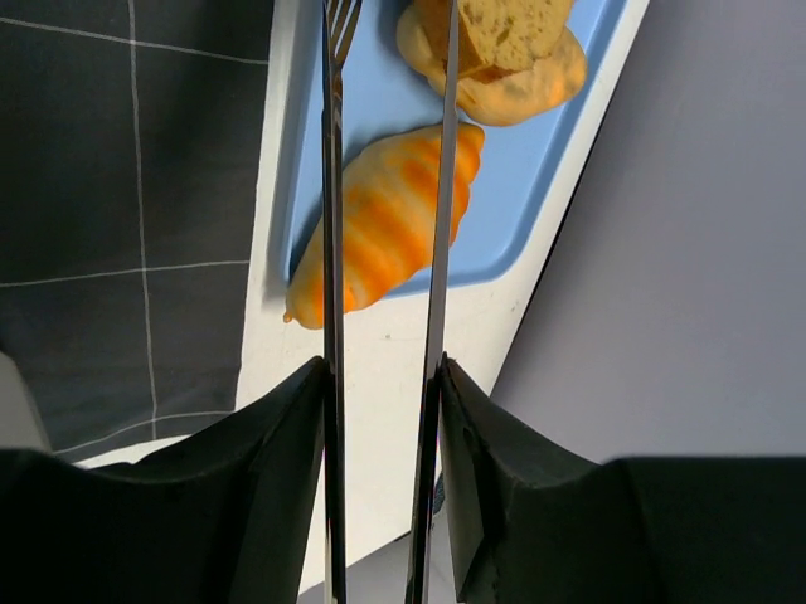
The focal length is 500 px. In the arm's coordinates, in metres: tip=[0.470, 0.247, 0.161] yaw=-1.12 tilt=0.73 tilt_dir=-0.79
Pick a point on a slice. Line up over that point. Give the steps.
Slice: at (510, 32)
Going straight down, the gripper lands at: (202, 204)
Error right in the picture ≈ 0.130 m
Error up in the picture ≈ 0.068 m
Picture right, in the arm's axes = (cos(yaw), sin(yaw)) = (cos(-1.12), sin(-1.12)) = (0.436, -0.900)
Picture up, in the arm's axes = (-sin(yaw), cos(yaw)) = (0.900, 0.436)
Move = error right · picture right + error up · picture up = 0.130 · (0.436, -0.900) + 0.068 · (0.900, 0.436) = (0.118, -0.087) m
Target = tip + move = (0.470, 0.247) + (0.118, -0.087) = (0.588, 0.160) m
Length of the move = √(0.118² + (-0.087)²) = 0.147 m
Lined up already (within 0.02 m)? 0.147 ≥ 0.02, so no
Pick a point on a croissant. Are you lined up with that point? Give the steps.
Croissant: at (384, 227)
Going straight down, the gripper lands at: (202, 204)
Error right in the picture ≈ 0.073 m
Error up in the picture ≈ -0.019 m
Picture right, in the arm's axes = (cos(yaw), sin(yaw)) = (cos(-1.12), sin(-1.12)) = (0.436, -0.900)
Picture up, in the arm's axes = (-sin(yaw), cos(yaw)) = (0.900, 0.436)
Move = error right · picture right + error up · picture up = 0.073 · (0.436, -0.900) + (-0.019) · (0.900, 0.436) = (0.015, -0.074) m
Target = tip + move = (0.470, 0.247) + (0.015, -0.074) = (0.485, 0.173) m
Length of the move = √(0.015² + (-0.074)²) = 0.076 m
Lined up (within 0.02 m)? 0.076 ≥ 0.02, so no
